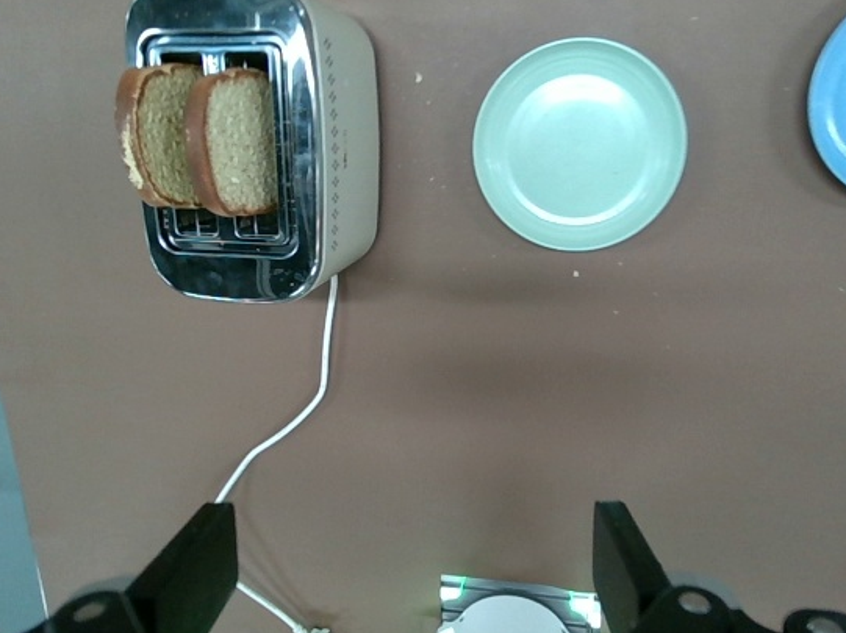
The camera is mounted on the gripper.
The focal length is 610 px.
Would a leftward sideways sweep of the gripper, in the camera's view, be the direction that could clip the toaster?
Yes.
If a tool sits on the left side of the toaster in the camera's view and pushes it sideways, will the toaster move away from the gripper?
No.
